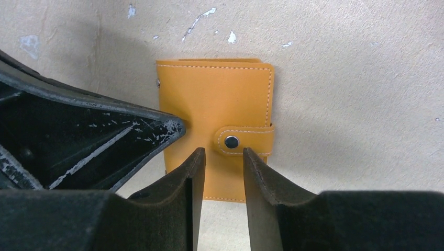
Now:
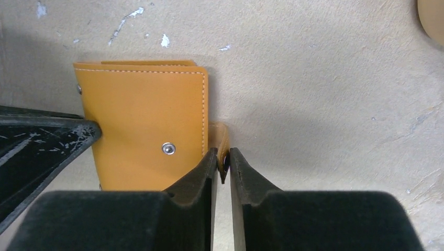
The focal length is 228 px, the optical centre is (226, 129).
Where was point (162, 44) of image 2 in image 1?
[229, 40]
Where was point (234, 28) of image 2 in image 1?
[297, 26]
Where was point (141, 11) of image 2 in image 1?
[213, 10]
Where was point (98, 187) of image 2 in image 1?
[158, 171]
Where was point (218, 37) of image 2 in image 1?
[280, 35]
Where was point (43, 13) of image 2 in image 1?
[132, 14]
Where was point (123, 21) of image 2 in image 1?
[197, 19]
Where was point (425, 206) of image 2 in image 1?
out of view
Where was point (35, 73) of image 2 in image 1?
[119, 65]
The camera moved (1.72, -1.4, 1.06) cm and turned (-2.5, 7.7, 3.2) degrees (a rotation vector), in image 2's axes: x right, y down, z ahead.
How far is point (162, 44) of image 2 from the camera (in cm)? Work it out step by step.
Match in image 1: (229, 40)
Lens distortion: small
Corrected for the turn = (229, 40) rotated by (2.5, -7.7, -3.2) degrees = (193, 28)
Shift in x = 193 - 162 = 31 px
Pixels from centre = 193 - 226 = -33 px
Depth = (focal length * move right - pixels from centre * move ahead) / shift = (228 * 1.72 - (-33) * 1.06) / 31 = (392.16 - (-34.98)) / 31 = 427.14 / 31 = 13.8 cm
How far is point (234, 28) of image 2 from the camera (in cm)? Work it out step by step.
Match in image 1: (297, 26)
Lens distortion: small
Corrected for the turn = (297, 26) rotated by (2.5, -7.7, -3.2) degrees = (260, 14)
Shift in x = 260 - 234 = 26 px
Pixels from centre = 260 - 226 = 34 px
Depth = (focal length * move right - pixels from centre * move ahead) / shift = (228 * 1.72 - 34 * 1.06) / 26 = (392.16 - 36.04) / 26 = 356.12 / 26 = 13.7 cm
